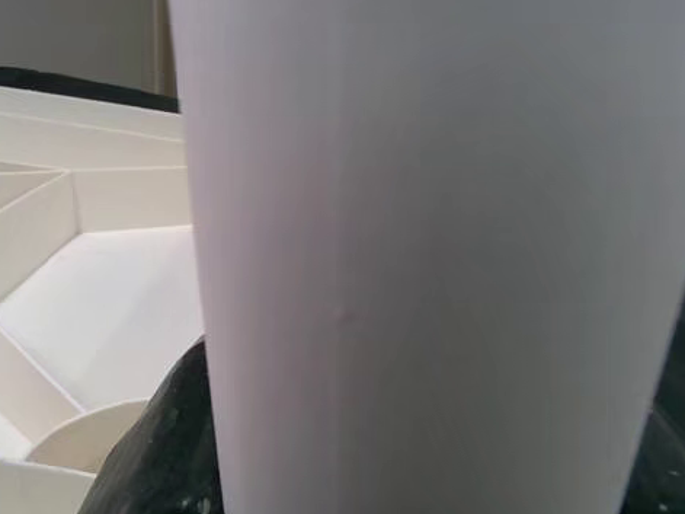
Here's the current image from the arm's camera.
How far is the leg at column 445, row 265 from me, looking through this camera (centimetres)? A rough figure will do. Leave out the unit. 5
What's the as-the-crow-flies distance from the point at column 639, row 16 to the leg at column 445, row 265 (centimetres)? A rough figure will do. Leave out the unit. 2
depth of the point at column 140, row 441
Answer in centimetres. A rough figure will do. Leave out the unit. 6
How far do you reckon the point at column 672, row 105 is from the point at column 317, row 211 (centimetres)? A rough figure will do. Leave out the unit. 3
